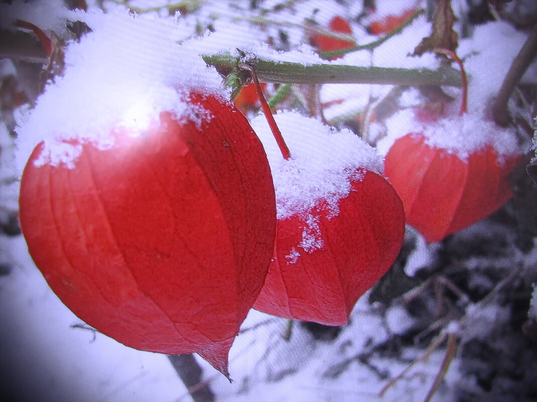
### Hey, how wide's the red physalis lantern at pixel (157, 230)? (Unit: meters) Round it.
0.05 m

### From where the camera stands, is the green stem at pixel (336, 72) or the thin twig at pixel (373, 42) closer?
the green stem

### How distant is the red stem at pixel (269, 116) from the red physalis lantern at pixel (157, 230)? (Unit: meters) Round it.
0.04 m

